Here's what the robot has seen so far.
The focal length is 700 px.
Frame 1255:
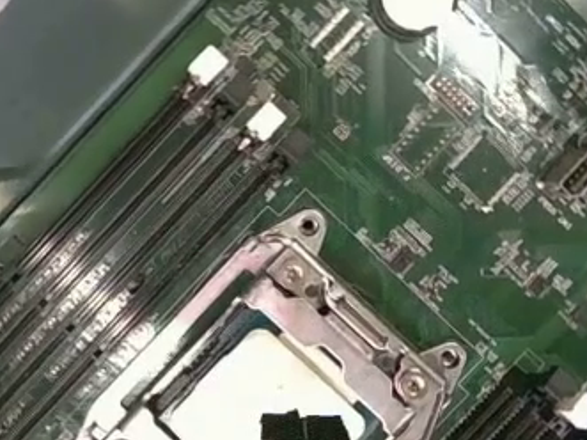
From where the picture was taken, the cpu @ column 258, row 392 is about 19.8 cm away.
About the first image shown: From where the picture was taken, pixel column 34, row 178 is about 19.1 cm away.
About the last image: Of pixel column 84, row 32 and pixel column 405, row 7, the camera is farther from pixel column 405, row 7.
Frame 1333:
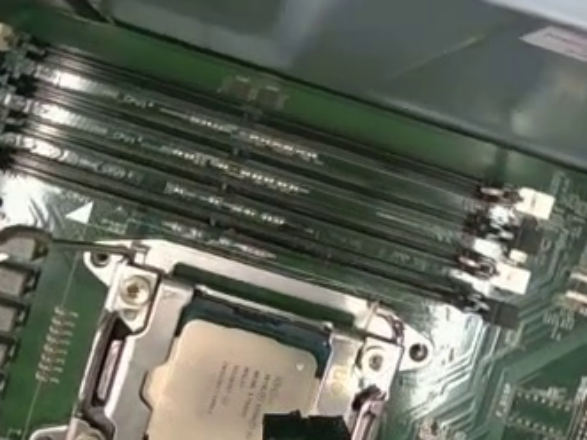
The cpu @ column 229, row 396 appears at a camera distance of 19.7 cm.
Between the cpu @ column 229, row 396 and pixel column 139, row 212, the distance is 5.7 cm.
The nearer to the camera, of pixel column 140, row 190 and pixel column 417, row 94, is pixel column 417, row 94.
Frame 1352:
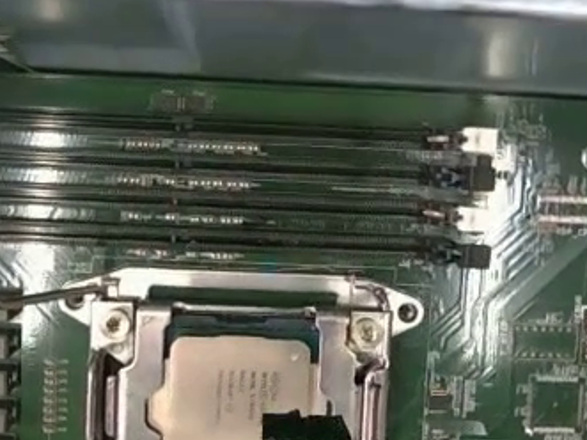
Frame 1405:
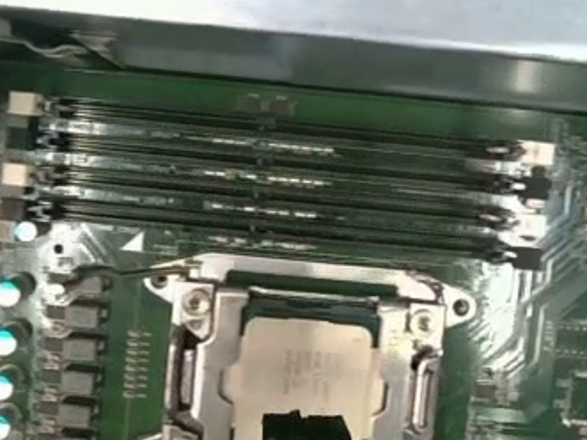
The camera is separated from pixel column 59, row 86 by 21.3 cm.
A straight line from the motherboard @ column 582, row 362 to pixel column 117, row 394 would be 14.9 cm long.
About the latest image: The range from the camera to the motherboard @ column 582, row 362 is 23.1 cm.
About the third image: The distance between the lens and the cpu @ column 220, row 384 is 19.7 cm.
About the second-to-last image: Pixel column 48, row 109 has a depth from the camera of 19.2 cm.
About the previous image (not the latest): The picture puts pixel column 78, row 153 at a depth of 19.3 cm.
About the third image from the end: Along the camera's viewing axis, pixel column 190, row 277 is 19.9 cm out.
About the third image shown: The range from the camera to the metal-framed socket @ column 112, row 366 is 19.9 cm.
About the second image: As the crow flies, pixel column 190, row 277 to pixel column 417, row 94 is 8.1 cm.
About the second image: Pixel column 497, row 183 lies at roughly 20.3 cm from the camera.
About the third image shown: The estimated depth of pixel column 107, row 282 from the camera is 19.7 cm.
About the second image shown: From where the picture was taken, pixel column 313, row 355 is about 19.9 cm away.
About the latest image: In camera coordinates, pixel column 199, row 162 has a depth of 21.6 cm.
